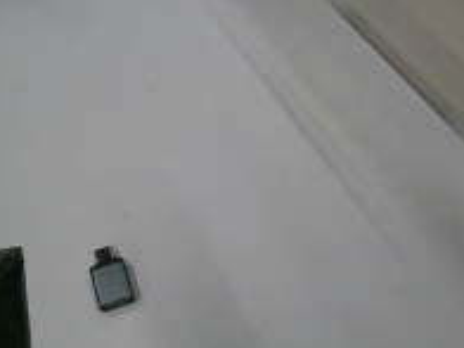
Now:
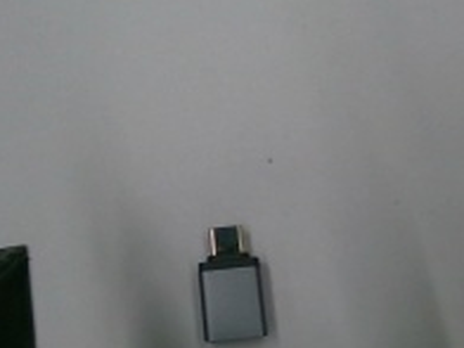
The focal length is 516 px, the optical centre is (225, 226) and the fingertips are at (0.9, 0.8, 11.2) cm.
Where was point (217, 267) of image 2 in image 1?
[100, 266]
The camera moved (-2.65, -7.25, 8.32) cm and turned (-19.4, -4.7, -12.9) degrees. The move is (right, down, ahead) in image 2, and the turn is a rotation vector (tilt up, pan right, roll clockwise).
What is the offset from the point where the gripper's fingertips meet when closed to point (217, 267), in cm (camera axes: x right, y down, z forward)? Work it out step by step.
Same point in image 1: (100, 266)
Lens distortion: small
With the camera's turn undone = (100, 266) rotated by (19.4, 4.7, 12.9) degrees = (154, 65)
Parallax in y = 65 − 267 = -202 px
Pixels from centre = 65 − 226 = -161 px
Depth = (focal length × move down − pixels from centre × move ahead) / parallax = (516 × (-7.25) − (-161) × 8.32) / (-202) = (-3741 − (-1339.52)) / (-202) = -2401.48 / (-202) = 11.9 cm
Right of the camera = (x − centre x) × depth / focal length = (217 − 225) × 11.9 / 516 = -0.2 cm
Down from the camera = (y − centre y) × depth / focal length = (267 − 226) × 11.9 / 516 = 0.9 cm
From the fingertips = (right, down, depth) − fingertips = (-0.2, 0.9, 11.9) − (0.9, 0.8, 11.2) = (-1.1, 0.1, 0.7) cm
If I closed now, would that point be between the fingertips? maybe
